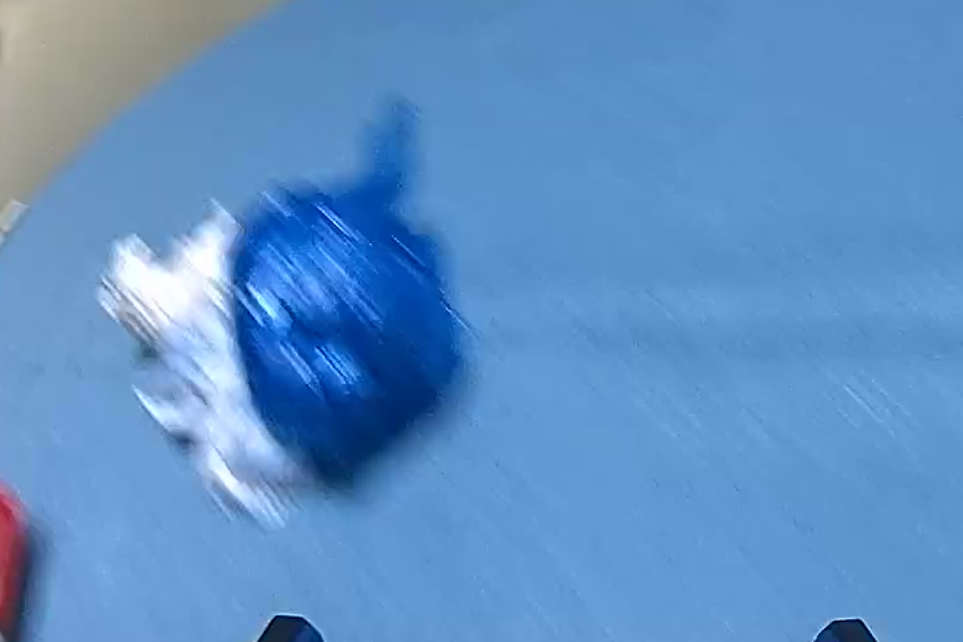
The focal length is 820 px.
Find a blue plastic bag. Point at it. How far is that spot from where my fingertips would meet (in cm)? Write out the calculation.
Where the fingertips would meet: at (564, 632), depth ≈ 12.9 cm
Blue plastic bag: at (348, 329), depth ≈ 22.0 cm
Forward = object depth - fingertip depth = 22.0 - 12.9 = 9.1 cm
Right of the fingertips ≈ -5.8 cm
Down from the fingertips ≈ -5.7 cm
Distance = sqrt(forward^2 + right^2 + down^2) = sqrt(9.1^2 + (-5.8)^2 + (-5.7)^2) = 12.2 cm
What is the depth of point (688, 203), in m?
0.267
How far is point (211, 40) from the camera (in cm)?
78.0
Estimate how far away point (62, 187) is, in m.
0.573
